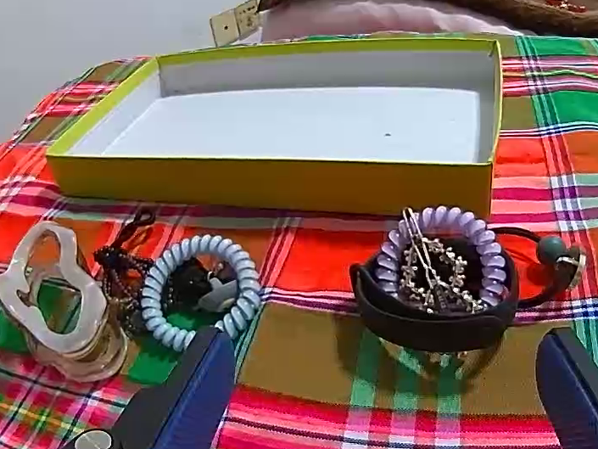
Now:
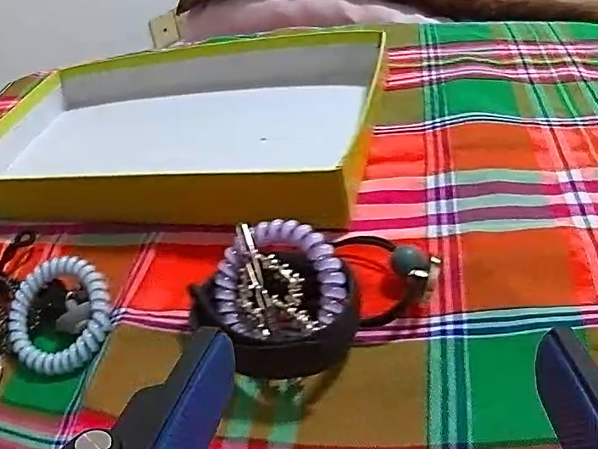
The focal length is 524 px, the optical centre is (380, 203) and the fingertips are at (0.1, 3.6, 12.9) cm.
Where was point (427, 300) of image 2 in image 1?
[570, 285]
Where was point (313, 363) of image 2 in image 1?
[480, 339]
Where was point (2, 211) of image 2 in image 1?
[108, 191]
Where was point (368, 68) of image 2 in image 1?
[486, 75]
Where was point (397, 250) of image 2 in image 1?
[543, 241]
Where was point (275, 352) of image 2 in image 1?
[447, 327]
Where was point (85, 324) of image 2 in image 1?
[233, 302]
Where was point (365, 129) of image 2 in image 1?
[495, 130]
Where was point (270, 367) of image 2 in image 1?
[441, 342]
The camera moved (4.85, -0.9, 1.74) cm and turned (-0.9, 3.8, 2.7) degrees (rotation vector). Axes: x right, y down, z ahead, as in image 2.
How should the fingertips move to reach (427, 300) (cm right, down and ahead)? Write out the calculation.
Same point in image 1: (570, 285)
Lens distortion: too large to triangulate
Estimated depth: about 19.5 cm
Right of the camera = (x - centre x) * depth / focal length = (427 - 380) * 19.5 / 524 = 1.7 cm
Down from the camera = (y - centre y) * depth / focal length = (300 - 203) * 19.5 / 524 = 3.6 cm
From the fingertips = (right, down, depth) - fingertips = (1.7, 3.6, 19.5) - (0.1, 3.6, 12.9) = (1.6, 0.0, 6.6) cm
Between the fingers? no
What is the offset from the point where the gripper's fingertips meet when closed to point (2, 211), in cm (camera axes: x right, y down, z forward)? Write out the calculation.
Same point in image 1: (108, 191)
Lens distortion: too large to triangulate
Estimated depth: about 26.0 cm
Right of the camera: about -23.2 cm
Down from the camera: about 0.5 cm
From the fingertips = (right, down, depth) - fingertips = (-23.2, 0.5, 26.0) - (0.1, 3.6, 12.9) = (-23.3, -3.1, 13.1) cm
Between the fingers? no
